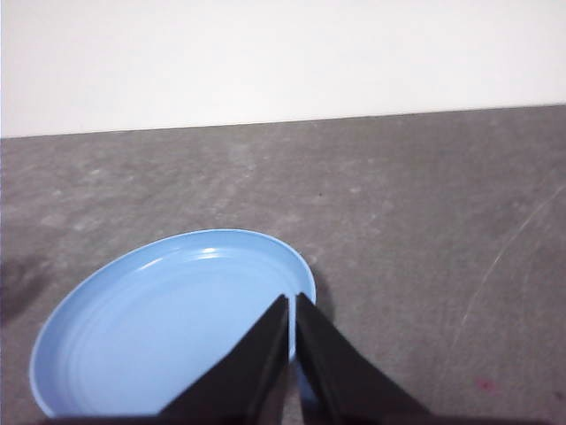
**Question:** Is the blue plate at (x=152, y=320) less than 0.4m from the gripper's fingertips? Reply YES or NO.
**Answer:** YES

